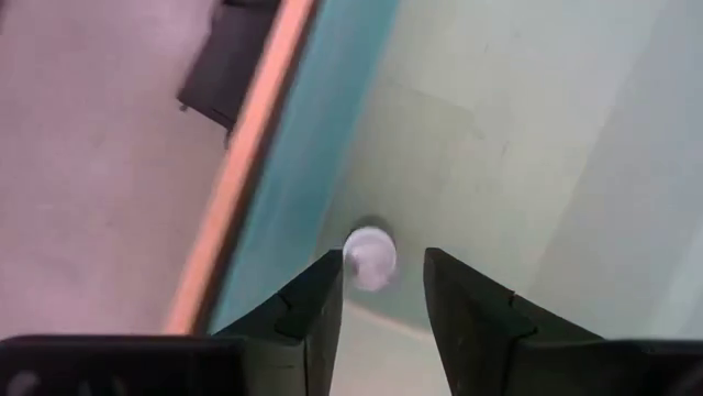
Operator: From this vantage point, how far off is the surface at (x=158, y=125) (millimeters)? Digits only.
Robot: 671
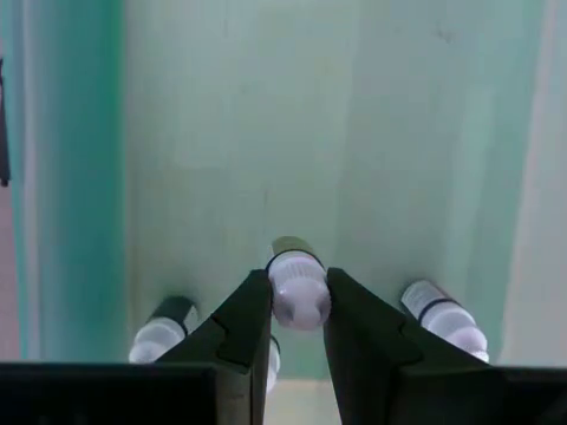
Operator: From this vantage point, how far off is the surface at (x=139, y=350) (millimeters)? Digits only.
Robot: 126
